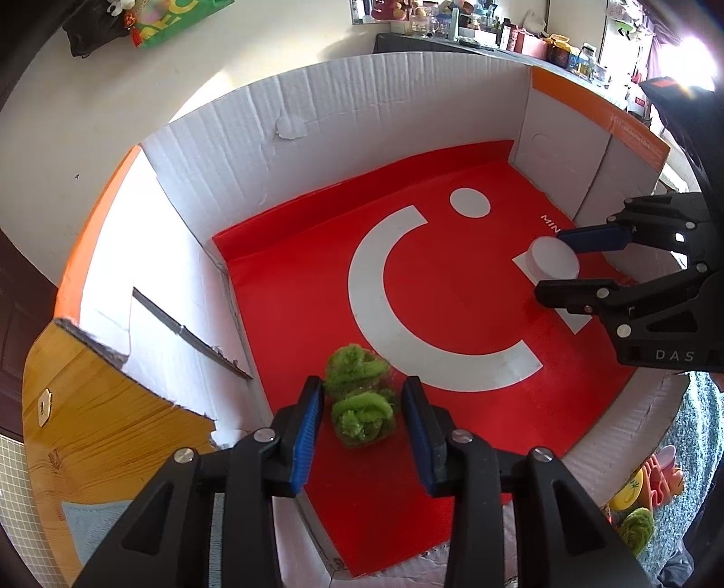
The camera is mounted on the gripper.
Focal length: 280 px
How much farther into the scene does pixel (345,187) lie than pixel (154,247)?
Answer: 8.4 cm
Estimate the real-world distance between pixel (542,163) and pixel (408,331).
Answer: 19.6 cm
Which one is more distant from the lens: pixel (542,163) or pixel (453,334)?
Answer: pixel (542,163)
What is the depth value of pixel (363,316)?
Answer: 15.0 cm
distance from camera to pixel (408,331)?
Answer: 14.4 cm
What's the depth of pixel (293,135) in this frame?
Answer: 12.9 cm
